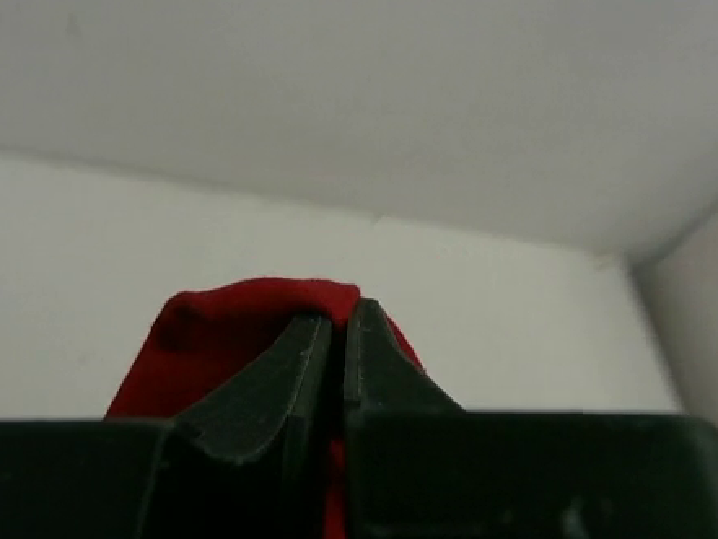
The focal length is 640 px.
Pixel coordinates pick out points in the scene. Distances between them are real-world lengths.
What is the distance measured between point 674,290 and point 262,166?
2.302 ft

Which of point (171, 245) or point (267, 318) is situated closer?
point (267, 318)

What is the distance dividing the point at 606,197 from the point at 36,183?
74.2 cm

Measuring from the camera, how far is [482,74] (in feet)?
2.268

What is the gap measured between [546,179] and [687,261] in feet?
1.088

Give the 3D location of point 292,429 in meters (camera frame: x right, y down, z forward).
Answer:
(-0.009, 0.021, 0.084)

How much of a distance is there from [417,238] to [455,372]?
0.198m

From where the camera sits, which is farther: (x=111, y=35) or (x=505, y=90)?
(x=505, y=90)

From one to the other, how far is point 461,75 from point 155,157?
36.4 cm

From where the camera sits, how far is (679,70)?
0.719 metres

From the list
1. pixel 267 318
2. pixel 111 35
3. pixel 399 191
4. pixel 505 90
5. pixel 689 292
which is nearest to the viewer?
pixel 267 318

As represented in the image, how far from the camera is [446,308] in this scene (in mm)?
831

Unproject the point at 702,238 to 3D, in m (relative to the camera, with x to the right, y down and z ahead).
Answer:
(0.540, -0.049, 0.986)

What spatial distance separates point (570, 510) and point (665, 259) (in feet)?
3.735

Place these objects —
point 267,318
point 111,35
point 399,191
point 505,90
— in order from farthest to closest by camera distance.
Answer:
point 399,191
point 505,90
point 111,35
point 267,318

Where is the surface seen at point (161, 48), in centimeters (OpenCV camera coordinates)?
(-19.4, -21.8, 61.8)

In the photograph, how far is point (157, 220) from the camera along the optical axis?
735 mm

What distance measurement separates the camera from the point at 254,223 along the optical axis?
786 millimetres

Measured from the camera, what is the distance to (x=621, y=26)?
65.8cm

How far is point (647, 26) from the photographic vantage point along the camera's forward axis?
2.165 feet

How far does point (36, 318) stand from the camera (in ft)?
2.045

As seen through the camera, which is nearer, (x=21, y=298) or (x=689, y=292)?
(x=21, y=298)

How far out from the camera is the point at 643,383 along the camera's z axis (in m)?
0.896
